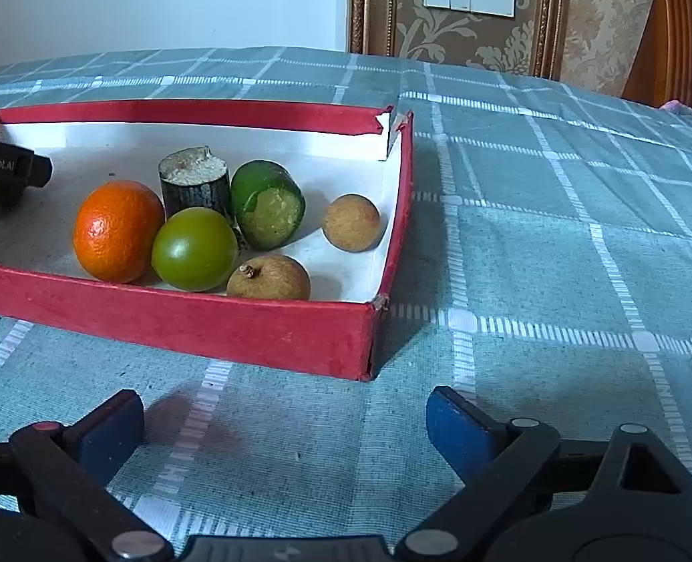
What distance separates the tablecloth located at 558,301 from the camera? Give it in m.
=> 0.218 m
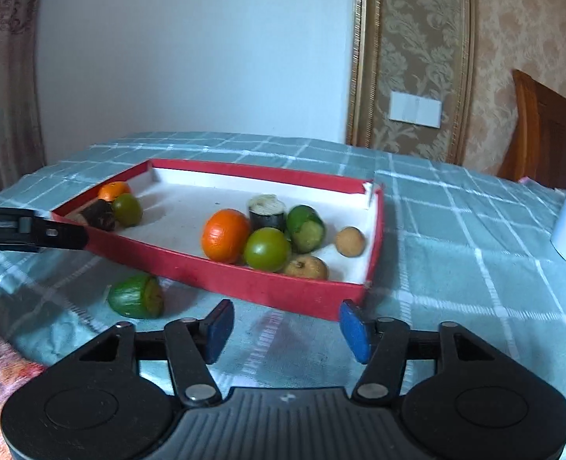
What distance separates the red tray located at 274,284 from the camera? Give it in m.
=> 0.179 m
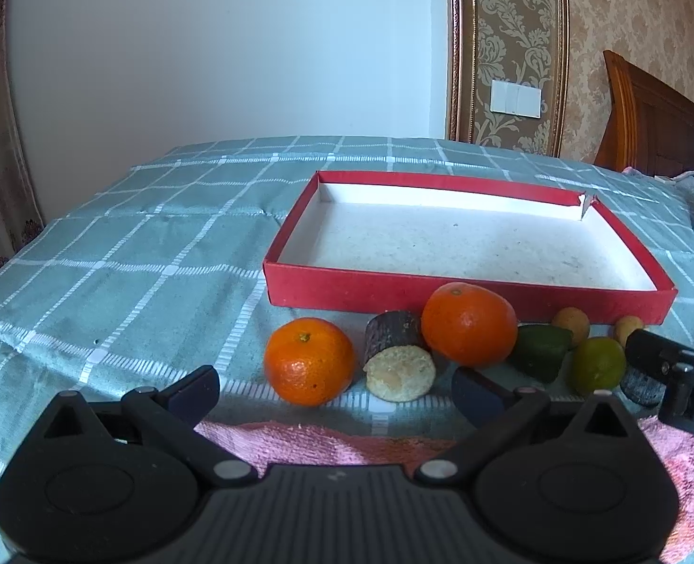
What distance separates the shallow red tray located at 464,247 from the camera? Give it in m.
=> 0.291 m
